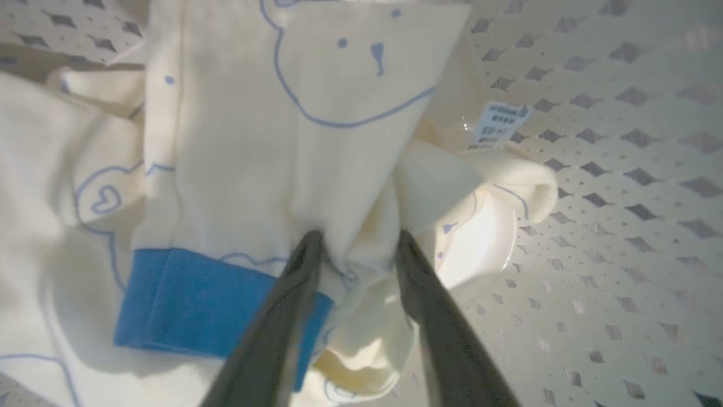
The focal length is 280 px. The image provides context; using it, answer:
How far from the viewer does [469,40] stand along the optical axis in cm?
16.0

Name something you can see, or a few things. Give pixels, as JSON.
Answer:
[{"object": "soft pale yellow clothes", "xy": [254, 142]}, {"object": "small white printed label", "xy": [500, 124]}, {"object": "bright blue folded cuff", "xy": [192, 299]}, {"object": "small cream perforated plastic basket", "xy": [621, 169]}]

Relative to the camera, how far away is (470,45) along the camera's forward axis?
6.33 inches

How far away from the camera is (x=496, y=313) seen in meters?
0.23
